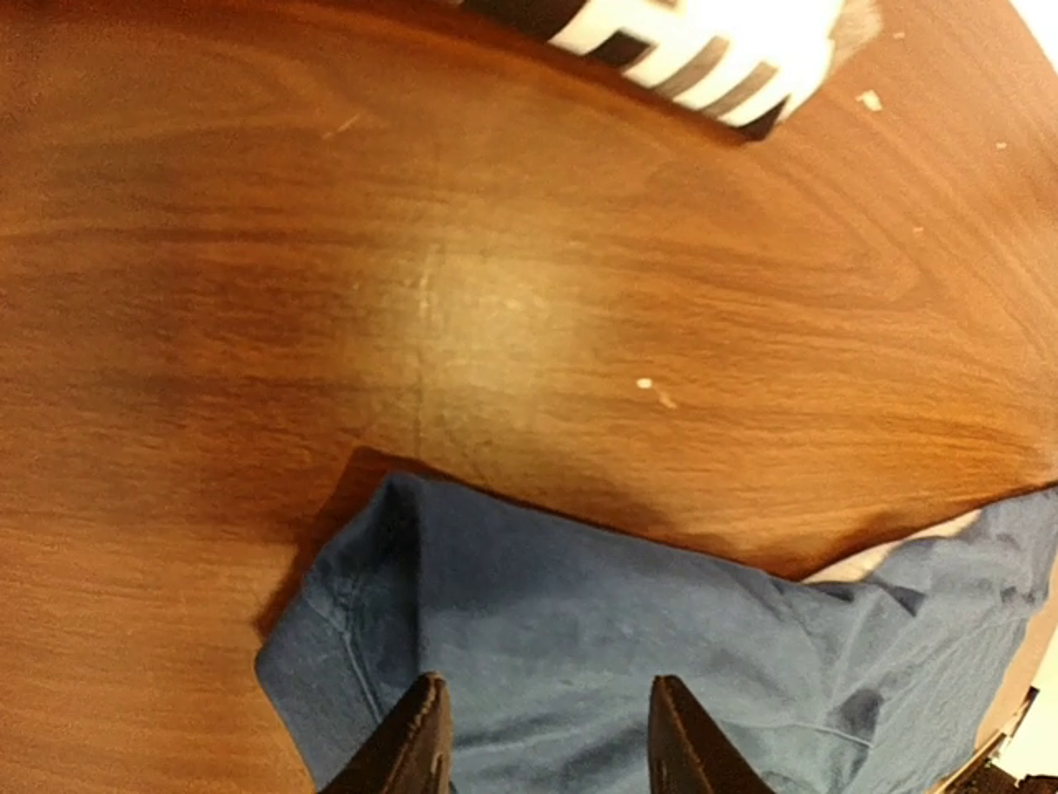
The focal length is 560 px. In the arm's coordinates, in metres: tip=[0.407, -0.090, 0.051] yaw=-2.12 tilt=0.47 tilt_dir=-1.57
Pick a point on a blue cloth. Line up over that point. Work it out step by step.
Blue cloth: at (857, 687)
Spot straight below the gripper: (500, 630)
Gap right in the image ≈ 0.172 m
Gap up in the image ≈ -0.093 m
Image right, in the arm's axes = (cos(yaw), sin(yaw)) = (cos(-2.12), sin(-2.12)) = (-0.522, -0.853)
Image up, in the arm's axes = (-sin(yaw), cos(yaw)) = (0.853, -0.522)
Move = gap right × image right + gap up × image up = 0.172 × (-0.522, -0.853) + (-0.093) × (0.853, -0.522) = (-0.169, -0.098) m
Goal = tip + move = (0.407, -0.090) + (-0.169, -0.098) = (0.238, -0.188) m
Distance to move = √((-0.169)² + (-0.098)²) = 0.195 m
Lined up already (within 0.02 m)? 0.195 ≥ 0.02, so no
